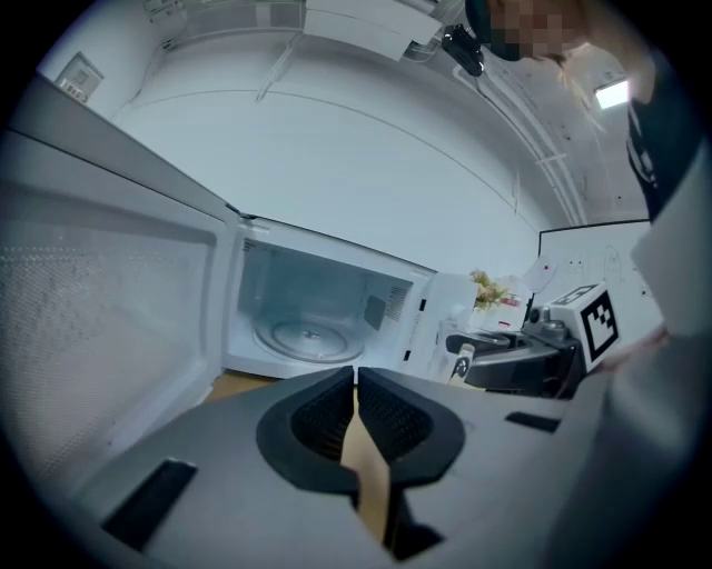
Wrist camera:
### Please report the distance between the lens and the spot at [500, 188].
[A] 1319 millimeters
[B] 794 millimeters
A

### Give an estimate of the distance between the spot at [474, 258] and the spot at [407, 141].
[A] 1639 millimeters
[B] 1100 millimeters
B

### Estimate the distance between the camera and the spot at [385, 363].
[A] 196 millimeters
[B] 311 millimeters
B

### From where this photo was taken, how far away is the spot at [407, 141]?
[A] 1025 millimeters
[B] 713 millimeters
A

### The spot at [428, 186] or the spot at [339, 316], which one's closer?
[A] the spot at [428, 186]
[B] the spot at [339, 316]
B

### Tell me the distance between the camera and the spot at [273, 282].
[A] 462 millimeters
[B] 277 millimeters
A

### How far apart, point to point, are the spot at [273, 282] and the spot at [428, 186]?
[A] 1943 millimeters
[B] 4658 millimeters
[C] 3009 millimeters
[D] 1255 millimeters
D

